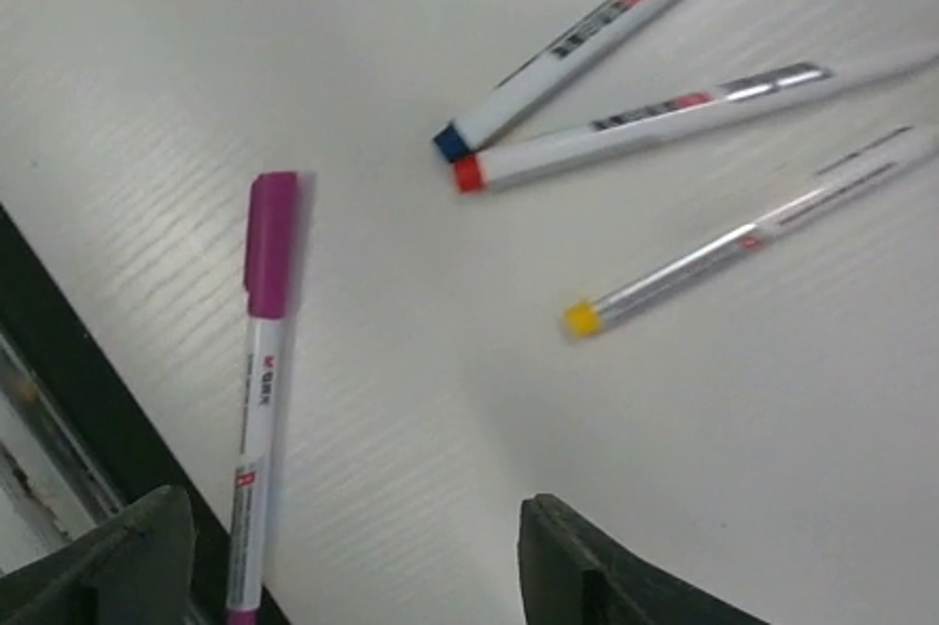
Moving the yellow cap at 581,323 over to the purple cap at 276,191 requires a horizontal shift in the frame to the left.
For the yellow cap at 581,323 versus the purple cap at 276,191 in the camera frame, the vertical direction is down.
